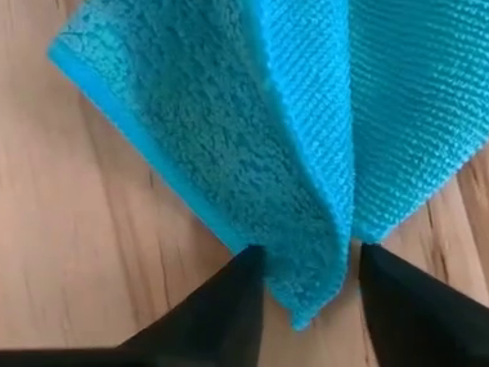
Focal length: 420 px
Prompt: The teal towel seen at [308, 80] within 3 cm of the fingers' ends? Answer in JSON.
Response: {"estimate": false}

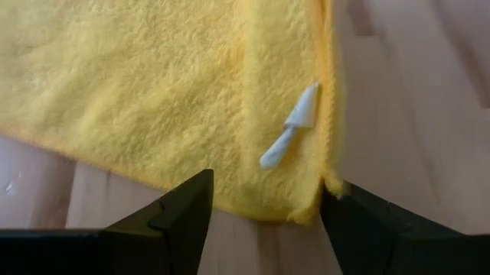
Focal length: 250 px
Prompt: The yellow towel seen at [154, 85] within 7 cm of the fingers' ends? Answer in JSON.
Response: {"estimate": false}

